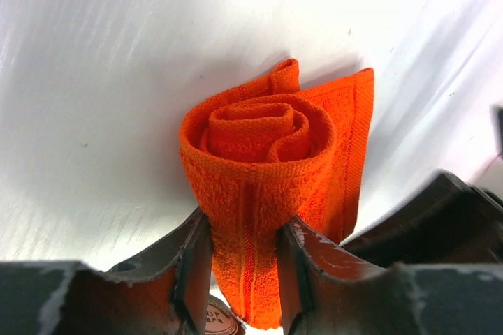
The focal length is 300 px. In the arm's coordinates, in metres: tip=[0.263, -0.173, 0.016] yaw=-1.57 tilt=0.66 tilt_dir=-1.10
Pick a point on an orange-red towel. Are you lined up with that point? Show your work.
Orange-red towel: at (272, 136)
Spot straight below the gripper: (231, 194)
Offset right in the image ~ 0.001 m
Offset up in the image ~ 0.047 m
Image right, in the arm's axes = (cos(yaw), sin(yaw)) = (cos(-1.57), sin(-1.57)) = (0.001, -1.000)
Image up, in the arm's axes = (-sin(yaw), cos(yaw)) = (1.000, 0.001)
Move = offset right * image right + offset up * image up = 0.001 * (0.001, -1.000) + 0.047 * (1.000, 0.001) = (0.047, -0.001) m
Target = tip + move = (0.263, -0.173) + (0.047, -0.001) = (0.310, -0.174) m
Length of the move = sqrt(0.047**2 + (-0.001)**2) = 0.047 m
Lined up (within 0.02 m)? 0.047 >= 0.02, so no
